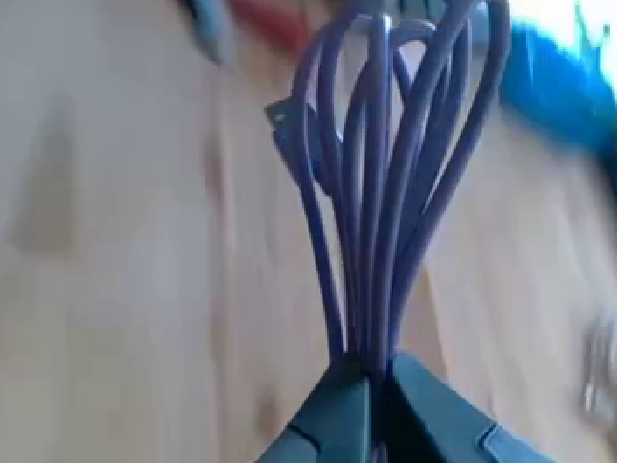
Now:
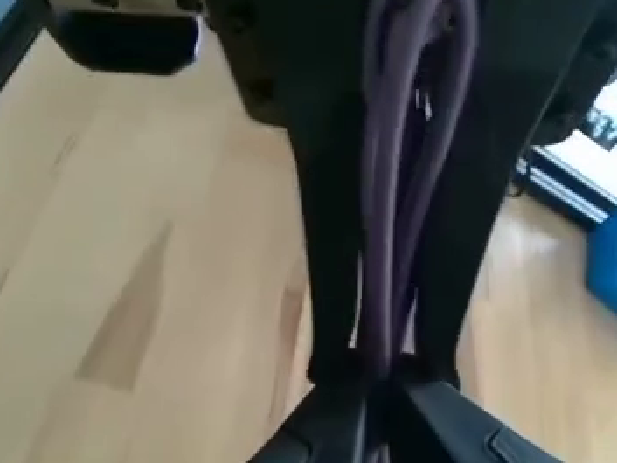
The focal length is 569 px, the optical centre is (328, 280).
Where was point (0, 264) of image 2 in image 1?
out of view
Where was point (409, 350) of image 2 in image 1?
moved
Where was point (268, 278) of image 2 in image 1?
[182, 134]
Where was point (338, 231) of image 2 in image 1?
moved
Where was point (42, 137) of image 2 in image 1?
out of view
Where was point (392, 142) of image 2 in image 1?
moved
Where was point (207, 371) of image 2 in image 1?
[138, 228]
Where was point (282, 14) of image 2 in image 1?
moved
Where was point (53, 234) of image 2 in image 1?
out of view
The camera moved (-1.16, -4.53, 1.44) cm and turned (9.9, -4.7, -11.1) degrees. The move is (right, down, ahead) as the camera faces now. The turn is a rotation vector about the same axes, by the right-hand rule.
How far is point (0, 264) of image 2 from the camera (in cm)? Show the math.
Same point in image 1: out of view, so can't triangulate
Depth ≈ 30.2 cm
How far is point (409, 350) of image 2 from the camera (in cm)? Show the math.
Same point in image 1: it moved, so can't triangulate
Depth ≈ 10.6 cm
